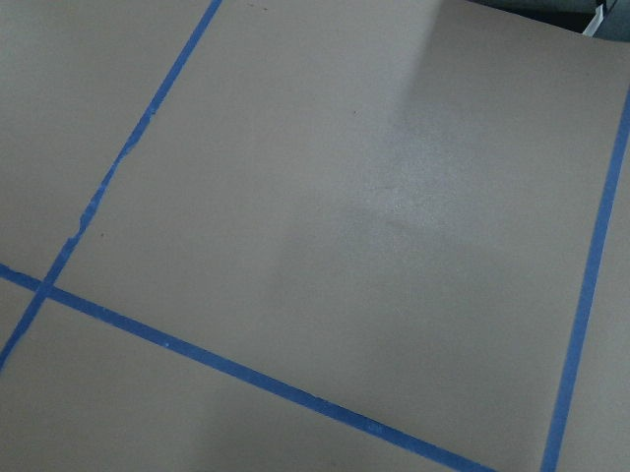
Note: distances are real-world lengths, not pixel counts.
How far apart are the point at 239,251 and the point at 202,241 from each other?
3.3cm

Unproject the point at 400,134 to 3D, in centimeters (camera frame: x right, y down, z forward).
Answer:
(7.4, -8.9, 40.3)

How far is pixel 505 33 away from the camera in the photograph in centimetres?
43.4

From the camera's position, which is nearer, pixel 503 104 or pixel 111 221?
pixel 111 221

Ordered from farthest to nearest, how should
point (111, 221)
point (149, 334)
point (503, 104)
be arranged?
point (503, 104), point (111, 221), point (149, 334)

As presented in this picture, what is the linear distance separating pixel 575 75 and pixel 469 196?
0.535 ft

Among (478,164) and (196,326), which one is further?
(478,164)

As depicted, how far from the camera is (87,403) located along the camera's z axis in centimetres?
33.8

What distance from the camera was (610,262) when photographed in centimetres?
36.3

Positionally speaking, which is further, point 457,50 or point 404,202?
point 457,50

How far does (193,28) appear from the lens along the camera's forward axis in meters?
0.45

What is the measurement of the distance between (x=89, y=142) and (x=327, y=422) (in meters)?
0.31

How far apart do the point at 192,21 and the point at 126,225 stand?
0.711 ft

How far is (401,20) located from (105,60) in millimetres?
287

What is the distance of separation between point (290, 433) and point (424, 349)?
0.12 meters

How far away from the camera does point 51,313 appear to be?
35.9 cm

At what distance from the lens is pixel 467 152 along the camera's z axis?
39.6 centimetres

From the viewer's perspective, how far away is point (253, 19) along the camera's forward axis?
44.6cm

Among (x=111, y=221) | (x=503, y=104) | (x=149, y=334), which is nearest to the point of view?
(x=149, y=334)

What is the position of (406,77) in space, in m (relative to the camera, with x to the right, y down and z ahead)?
(0.083, -0.146, 0.422)

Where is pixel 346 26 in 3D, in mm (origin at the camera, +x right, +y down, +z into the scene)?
(30, -202, 441)

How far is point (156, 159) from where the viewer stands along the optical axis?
1.313 feet

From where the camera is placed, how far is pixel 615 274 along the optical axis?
360mm
